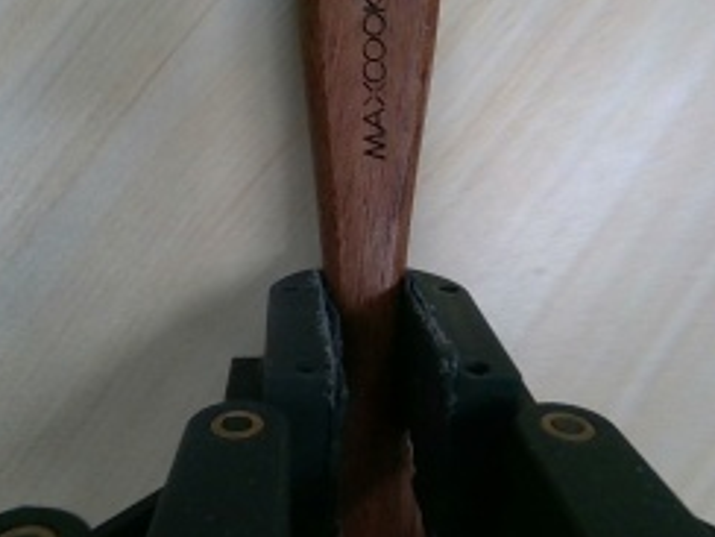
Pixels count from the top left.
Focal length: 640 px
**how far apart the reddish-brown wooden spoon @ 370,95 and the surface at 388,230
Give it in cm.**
Close to 2.0 cm.

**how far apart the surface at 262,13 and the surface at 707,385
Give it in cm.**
Close to 11.5 cm.

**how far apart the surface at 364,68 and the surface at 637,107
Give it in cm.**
Close to 6.7 cm.

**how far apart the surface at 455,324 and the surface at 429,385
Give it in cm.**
Close to 0.9 cm.

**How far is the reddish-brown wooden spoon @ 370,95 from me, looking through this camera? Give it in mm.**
Roughly 93 mm from the viewpoint.

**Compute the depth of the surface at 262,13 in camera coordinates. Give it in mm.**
The depth is 116 mm.

